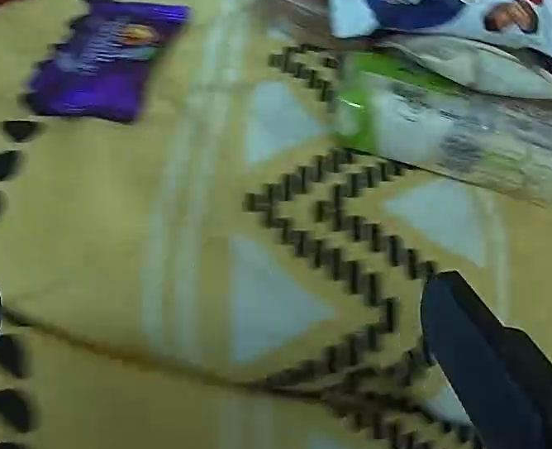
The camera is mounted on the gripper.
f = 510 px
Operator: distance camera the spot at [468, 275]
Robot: 14.3 cm
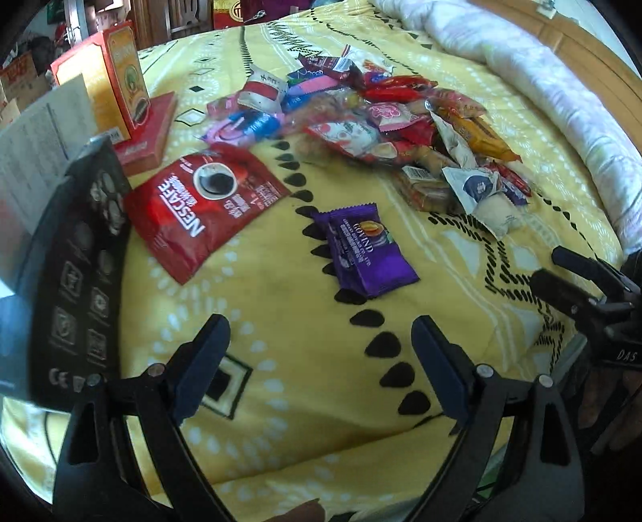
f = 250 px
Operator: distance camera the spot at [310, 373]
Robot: 10.8 cm
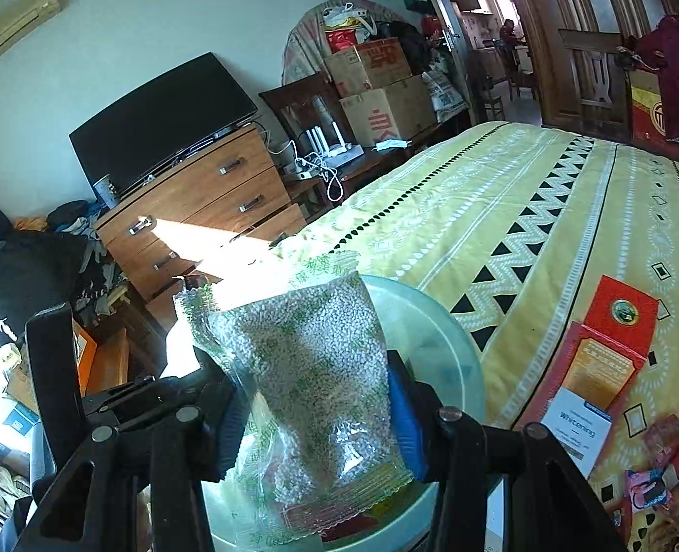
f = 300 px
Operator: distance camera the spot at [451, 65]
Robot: 156.3 cm
